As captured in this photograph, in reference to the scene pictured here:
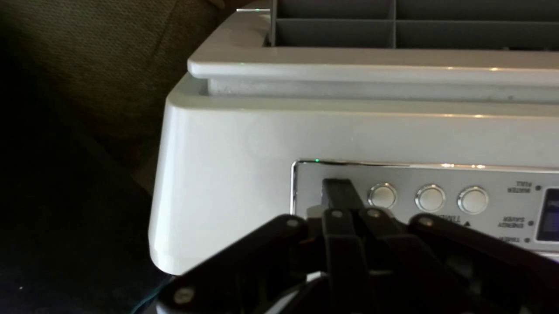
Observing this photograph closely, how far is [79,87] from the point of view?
0.300 m

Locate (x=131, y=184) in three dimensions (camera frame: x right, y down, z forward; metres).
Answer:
(-0.141, 0.024, 0.300)

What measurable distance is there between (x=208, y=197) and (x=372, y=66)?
11.6cm

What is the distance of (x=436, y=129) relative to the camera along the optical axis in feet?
0.540

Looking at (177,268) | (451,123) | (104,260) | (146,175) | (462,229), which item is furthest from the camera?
(146,175)

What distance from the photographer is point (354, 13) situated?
219mm

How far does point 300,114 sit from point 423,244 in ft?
0.299

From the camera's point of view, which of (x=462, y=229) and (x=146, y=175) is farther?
(x=146, y=175)

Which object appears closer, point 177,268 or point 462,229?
point 462,229

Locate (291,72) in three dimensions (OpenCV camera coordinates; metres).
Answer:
(0.005, -0.047, 0.171)

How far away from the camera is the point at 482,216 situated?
0.570 ft

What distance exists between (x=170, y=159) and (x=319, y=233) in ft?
0.339

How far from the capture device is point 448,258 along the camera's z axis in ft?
0.371

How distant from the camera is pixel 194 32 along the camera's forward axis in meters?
0.320

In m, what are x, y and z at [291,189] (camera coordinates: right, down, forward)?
(0.006, 0.017, 0.178)

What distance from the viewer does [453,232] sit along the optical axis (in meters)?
0.113

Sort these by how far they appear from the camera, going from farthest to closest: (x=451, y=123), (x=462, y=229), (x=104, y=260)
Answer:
(x=104, y=260) > (x=451, y=123) > (x=462, y=229)

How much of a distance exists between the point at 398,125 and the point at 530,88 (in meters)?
0.074

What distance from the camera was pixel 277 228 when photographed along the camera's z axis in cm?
11.6

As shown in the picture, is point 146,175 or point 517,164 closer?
point 517,164

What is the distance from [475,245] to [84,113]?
341 millimetres

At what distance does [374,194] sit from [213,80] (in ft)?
0.365

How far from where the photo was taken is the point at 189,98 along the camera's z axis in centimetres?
18.1
